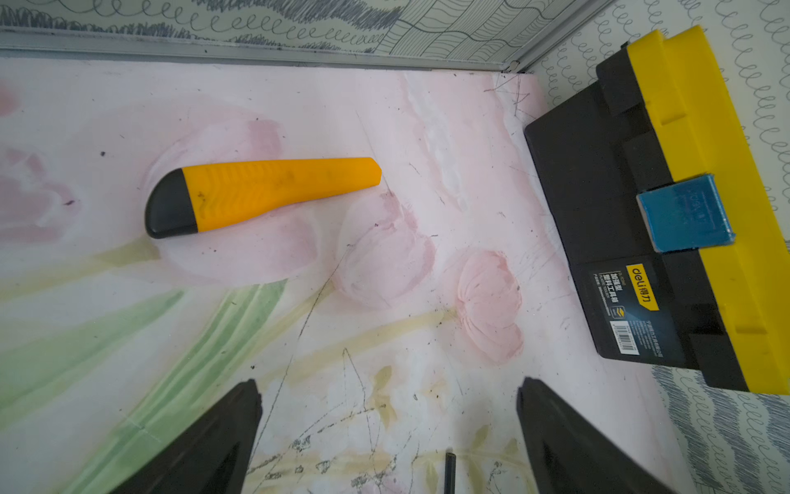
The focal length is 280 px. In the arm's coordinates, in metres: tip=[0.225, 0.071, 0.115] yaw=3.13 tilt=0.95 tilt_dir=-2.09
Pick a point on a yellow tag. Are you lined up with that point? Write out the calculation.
Yellow tag: at (641, 292)
Going straight down, the gripper lands at: (299, 371)
Gap right in the image ≈ 0.382 m
Gap up in the image ≈ 0.067 m
Image right, in the arm's axes = (cos(yaw), sin(yaw)) = (cos(3.13), sin(3.13)) = (-1.000, 0.012)
Image up, in the arm's axes = (-sin(yaw), cos(yaw)) = (-0.012, -1.000)
Move = gap right · image right + gap up · image up = 0.382 · (-1.000, 0.012) + 0.067 · (-0.012, -1.000) = (-0.383, -0.062) m
Target = tip + move = (0.225, 0.071) + (-0.383, -0.062) = (-0.158, 0.009) m
Length of the move = √((-0.383)² + (-0.062)²) = 0.388 m
Lined up (within 0.02 m)? 0.388 ≥ 0.02, so no
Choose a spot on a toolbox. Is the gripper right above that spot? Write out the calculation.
Toolbox: at (589, 179)
Going straight down, the gripper lands at: (299, 371)
Gap right in the image ≈ 0.329 m
Gap up in the image ≈ 0.199 m
Image right, in the arm's axes = (cos(yaw), sin(yaw)) = (cos(3.13), sin(3.13)) = (-1.000, 0.012)
Image up, in the arm's axes = (-sin(yaw), cos(yaw)) = (-0.012, -1.000)
Move = gap right · image right + gap up · image up = 0.329 · (-1.000, 0.012) + 0.199 · (-0.012, -1.000) = (-0.331, -0.195) m
Target = tip + move = (0.225, 0.071) + (-0.331, -0.195) = (-0.106, -0.124) m
Length of the move = √((-0.331)² + (-0.195)²) = 0.384 m
Lined up (within 0.02 m)? 0.384 ≥ 0.02, so no
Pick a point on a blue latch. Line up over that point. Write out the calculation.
Blue latch: at (684, 218)
Going straight down, the gripper lands at: (299, 371)
Gap right in the image ≈ 0.338 m
Gap up in the image ≈ 0.127 m
Image right, in the arm's axes = (cos(yaw), sin(yaw)) = (cos(3.13), sin(3.13)) = (-1.000, 0.012)
Image up, in the arm's axes = (-sin(yaw), cos(yaw)) = (-0.012, -1.000)
Move = gap right · image right + gap up · image up = 0.338 · (-1.000, 0.012) + 0.127 · (-0.012, -1.000) = (-0.340, -0.123) m
Target = tip + move = (0.225, 0.071) + (-0.340, -0.123) = (-0.115, -0.052) m
Length of the move = √((-0.340)² + (-0.123)²) = 0.362 m
Lined up before the move (within 0.02 m)? 0.362 ≥ 0.02, so no
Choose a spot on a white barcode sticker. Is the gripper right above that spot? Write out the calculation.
White barcode sticker: at (624, 338)
Going straight down, the gripper lands at: (299, 371)
Gap right in the image ≈ 0.406 m
Gap up in the image ≈ 0.019 m
Image right, in the arm's axes = (cos(yaw), sin(yaw)) = (cos(3.13), sin(3.13)) = (-1.000, 0.012)
Image up, in the arm's axes = (-sin(yaw), cos(yaw)) = (-0.012, -1.000)
Move = gap right · image right + gap up · image up = 0.406 · (-1.000, 0.012) + 0.019 · (-0.012, -1.000) = (-0.406, -0.014) m
Target = tip + move = (0.225, 0.071) + (-0.406, -0.014) = (-0.181, 0.057) m
Length of the move = √((-0.406)² + (-0.014)²) = 0.406 m
Lined up (within 0.02 m)? 0.406 ≥ 0.02, so no
